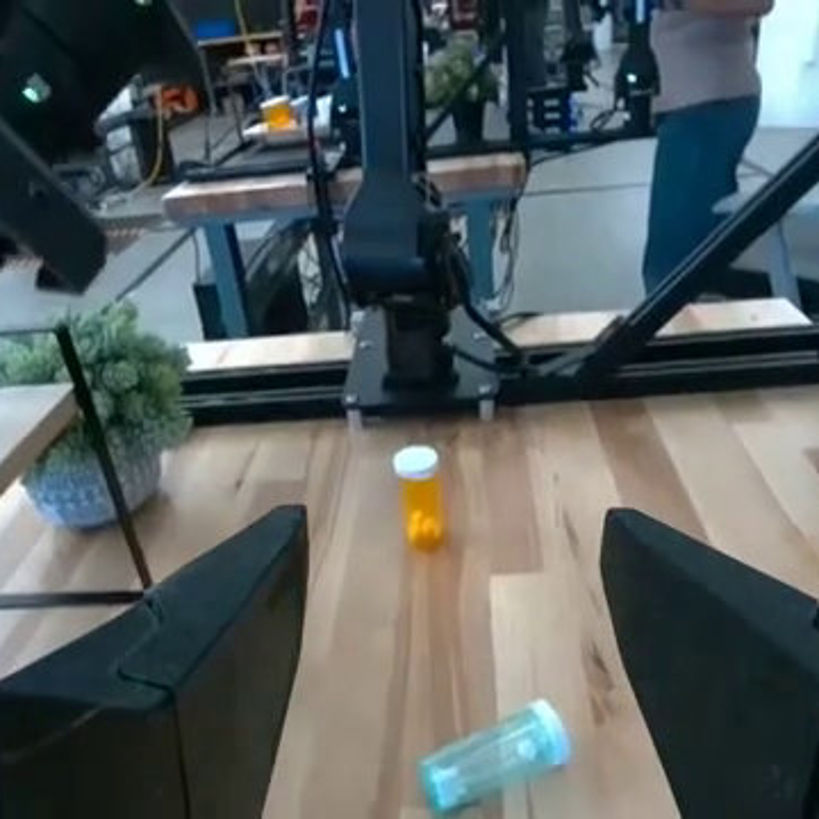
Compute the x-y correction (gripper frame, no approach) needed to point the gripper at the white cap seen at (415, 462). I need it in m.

Move the gripper 0.004 meters left and 0.121 meters down.

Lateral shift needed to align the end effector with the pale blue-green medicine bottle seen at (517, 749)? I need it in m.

0.038 meters right, roughly.

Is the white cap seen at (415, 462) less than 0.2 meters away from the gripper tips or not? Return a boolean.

False

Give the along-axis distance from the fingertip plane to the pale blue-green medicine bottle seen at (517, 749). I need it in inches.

It's 5.9 inches.

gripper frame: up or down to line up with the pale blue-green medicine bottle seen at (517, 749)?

It's down in the gripper's frame.

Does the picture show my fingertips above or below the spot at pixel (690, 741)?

The fingertips appear above the spot at pixel (690, 741) in the picture.

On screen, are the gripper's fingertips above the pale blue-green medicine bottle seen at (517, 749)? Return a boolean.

True.

